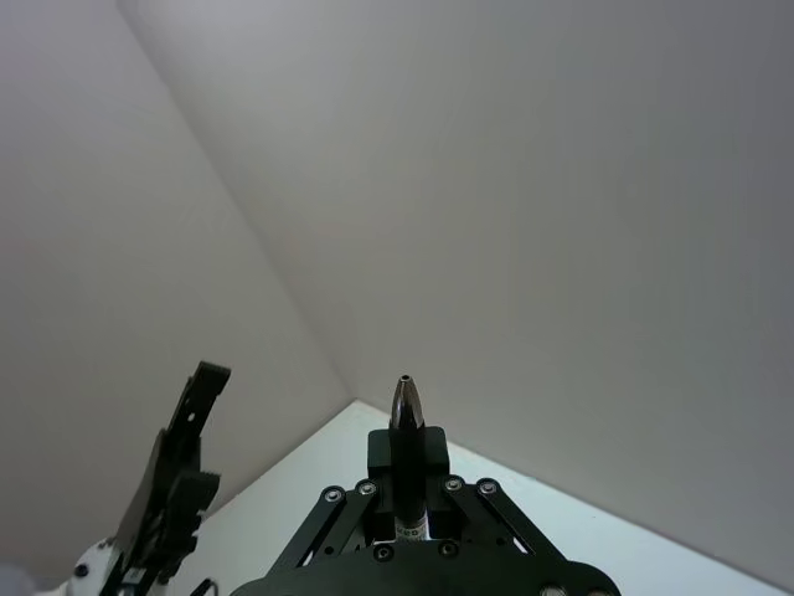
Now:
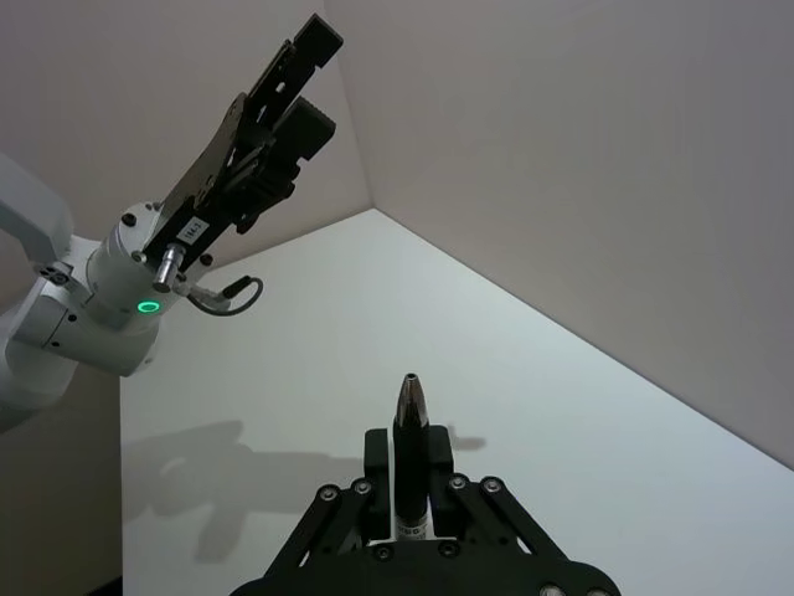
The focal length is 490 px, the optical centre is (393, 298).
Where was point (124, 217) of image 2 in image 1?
[77, 570]
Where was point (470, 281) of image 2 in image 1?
[456, 458]
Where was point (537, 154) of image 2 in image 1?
[463, 343]
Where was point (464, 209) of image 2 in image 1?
[427, 392]
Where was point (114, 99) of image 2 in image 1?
[91, 386]
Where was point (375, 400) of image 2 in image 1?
out of view
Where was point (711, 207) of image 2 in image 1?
[613, 371]
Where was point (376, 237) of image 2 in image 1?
[361, 432]
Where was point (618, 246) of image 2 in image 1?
[561, 411]
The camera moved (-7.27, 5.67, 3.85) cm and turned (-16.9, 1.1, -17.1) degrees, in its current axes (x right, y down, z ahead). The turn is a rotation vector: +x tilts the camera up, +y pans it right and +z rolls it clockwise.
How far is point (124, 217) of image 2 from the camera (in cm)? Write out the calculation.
Match in image 1: (77, 570)
Lens distortion: small
With the camera's turn undone = (77, 570) rotated by (16.9, -1.1, 17.1) degrees = (49, 313)
Disparity in y = 313 - 217 = 96 px
Pixels from centre = 313 - 298 = 15 px
Depth = (focal length * move down - pixels from centre * move ahead) / disparity = (490 * 5.67 - 15 * 3.85) / 96 = (2778.3 - 57.75) / 96 = 2720.55 / 96 = 28.3 cm
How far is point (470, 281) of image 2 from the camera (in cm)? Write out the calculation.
Match in image 1: (456, 458)
Lens distortion: small
With the camera's turn undone = (456, 458) rotated by (16.9, -1.1, 17.1) degrees = (417, 319)
Disparity in x = 417 - 470 = -53 px
Pixels from centre = 417 - 393 = 24 px
Depth = (focal length * move right - pixels from centre * move ahead) / disparity = (490 * (-7.27) - 24 * 3.85) / (-53) = (-3562.3 - 92.4) / (-53) = -3654.7 / (-53) = 69.0 cm
